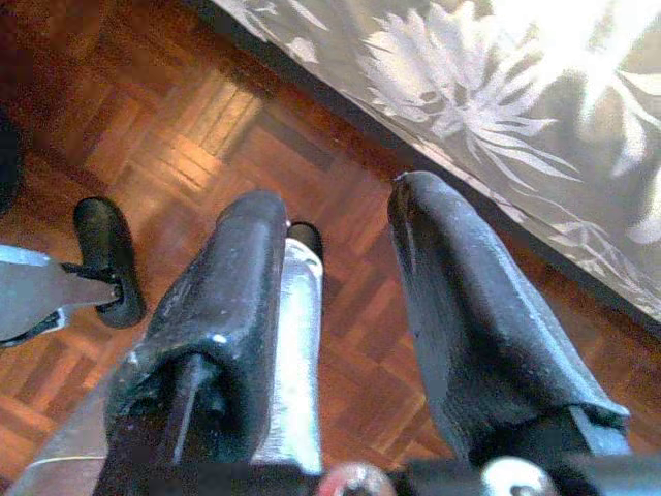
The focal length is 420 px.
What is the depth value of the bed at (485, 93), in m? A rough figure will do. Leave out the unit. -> 0.30
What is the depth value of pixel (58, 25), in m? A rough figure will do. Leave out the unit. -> 0.60
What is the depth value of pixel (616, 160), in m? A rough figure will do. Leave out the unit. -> 0.29
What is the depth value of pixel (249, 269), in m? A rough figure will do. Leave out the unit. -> 0.06
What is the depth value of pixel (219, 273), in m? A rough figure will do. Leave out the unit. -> 0.06
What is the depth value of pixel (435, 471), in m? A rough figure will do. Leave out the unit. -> 0.05
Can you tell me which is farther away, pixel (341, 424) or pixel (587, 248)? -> pixel (341, 424)
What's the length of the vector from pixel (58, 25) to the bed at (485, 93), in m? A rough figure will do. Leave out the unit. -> 0.61
